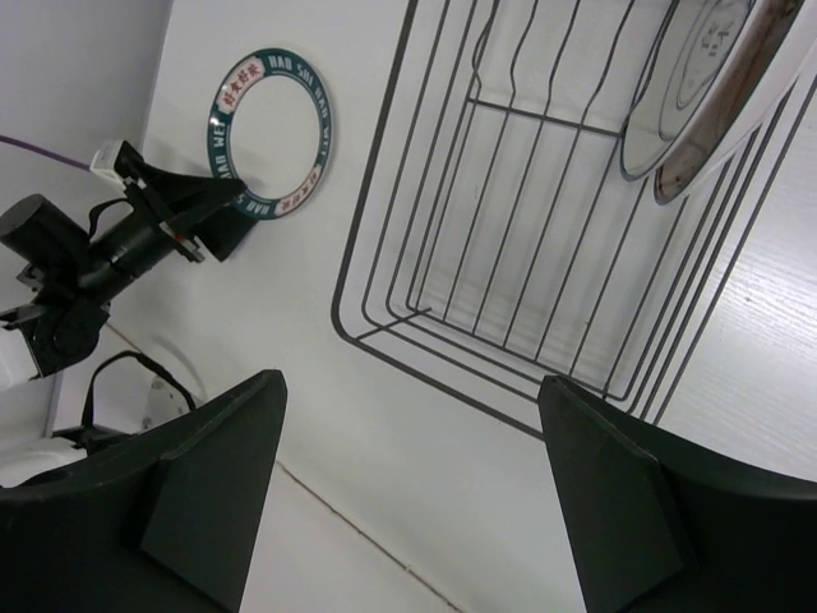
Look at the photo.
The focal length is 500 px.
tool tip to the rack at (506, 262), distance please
approx. 317 mm
